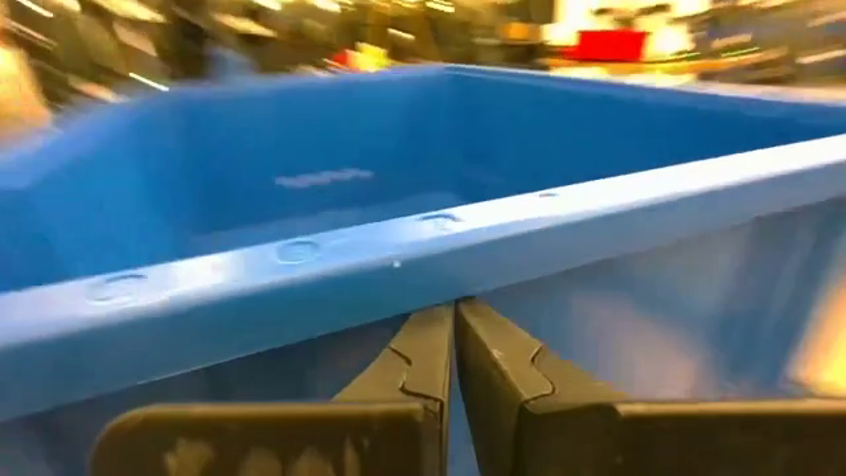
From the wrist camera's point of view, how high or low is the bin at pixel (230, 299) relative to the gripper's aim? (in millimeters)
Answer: Shift 16 millimetres up to line up.
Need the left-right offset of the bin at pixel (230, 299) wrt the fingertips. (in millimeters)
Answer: For the bin at pixel (230, 299): 47 millimetres left.
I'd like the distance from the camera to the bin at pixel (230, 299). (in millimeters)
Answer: 82 millimetres or so.
